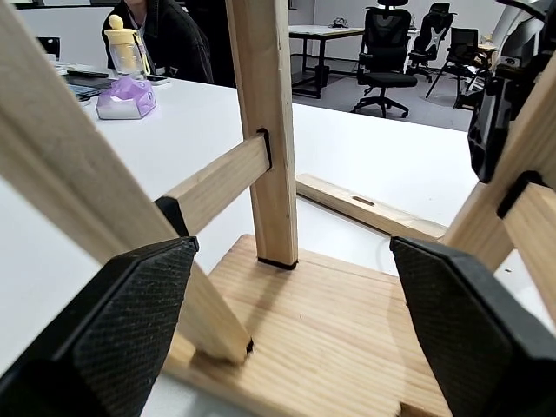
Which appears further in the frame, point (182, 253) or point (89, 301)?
point (182, 253)

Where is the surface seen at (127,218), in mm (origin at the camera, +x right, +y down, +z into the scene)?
(-54, -2, 89)

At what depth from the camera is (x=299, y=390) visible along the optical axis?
0.543 ft

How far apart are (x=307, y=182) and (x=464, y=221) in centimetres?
21.0

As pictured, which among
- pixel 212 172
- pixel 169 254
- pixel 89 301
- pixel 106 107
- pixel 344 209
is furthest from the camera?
pixel 106 107

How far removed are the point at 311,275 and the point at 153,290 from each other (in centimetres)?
17.9

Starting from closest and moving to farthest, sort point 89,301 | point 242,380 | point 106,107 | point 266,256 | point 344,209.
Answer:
point 89,301, point 242,380, point 266,256, point 344,209, point 106,107

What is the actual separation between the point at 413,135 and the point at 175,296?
615 millimetres

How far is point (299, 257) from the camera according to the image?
0.254 metres

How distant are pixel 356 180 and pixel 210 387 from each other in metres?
0.345

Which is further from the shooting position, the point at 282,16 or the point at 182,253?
the point at 282,16

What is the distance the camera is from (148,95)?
0.633 meters

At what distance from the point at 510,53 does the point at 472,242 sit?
129mm

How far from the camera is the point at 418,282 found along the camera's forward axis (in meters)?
0.078

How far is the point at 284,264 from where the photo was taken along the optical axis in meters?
0.243

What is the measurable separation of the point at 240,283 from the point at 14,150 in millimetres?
176

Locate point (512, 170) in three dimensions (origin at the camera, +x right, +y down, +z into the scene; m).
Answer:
(0.140, -0.034, 0.163)

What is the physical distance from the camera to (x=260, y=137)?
18.6cm

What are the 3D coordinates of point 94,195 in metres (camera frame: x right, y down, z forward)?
(-0.062, -0.010, 0.086)

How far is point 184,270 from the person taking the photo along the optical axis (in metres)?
0.086

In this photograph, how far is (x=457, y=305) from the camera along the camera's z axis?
6.0 centimetres

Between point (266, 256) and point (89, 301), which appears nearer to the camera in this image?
point (89, 301)

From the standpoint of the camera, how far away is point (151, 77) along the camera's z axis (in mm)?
899
